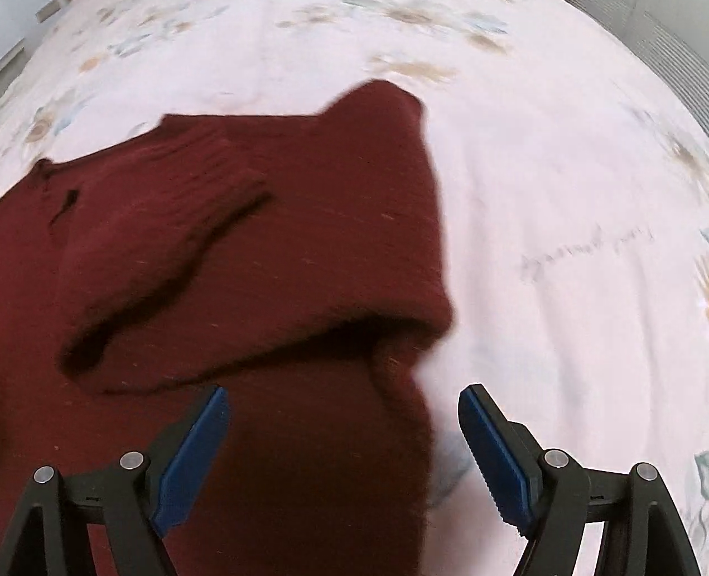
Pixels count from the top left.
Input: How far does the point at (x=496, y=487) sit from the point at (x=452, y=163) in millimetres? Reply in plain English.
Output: The distance from the point at (x=452, y=163) to the point at (x=496, y=487) is 202 mm.
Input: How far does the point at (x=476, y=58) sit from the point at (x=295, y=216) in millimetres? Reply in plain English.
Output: The distance from the point at (x=295, y=216) to the point at (x=476, y=58) is 273 mm.
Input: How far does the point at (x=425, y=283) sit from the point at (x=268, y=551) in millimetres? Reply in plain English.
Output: The distance from the point at (x=268, y=551) to the point at (x=425, y=283) is 142 mm.
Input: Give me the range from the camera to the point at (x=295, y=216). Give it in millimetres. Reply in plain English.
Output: The depth of the point at (x=295, y=216) is 178 mm.
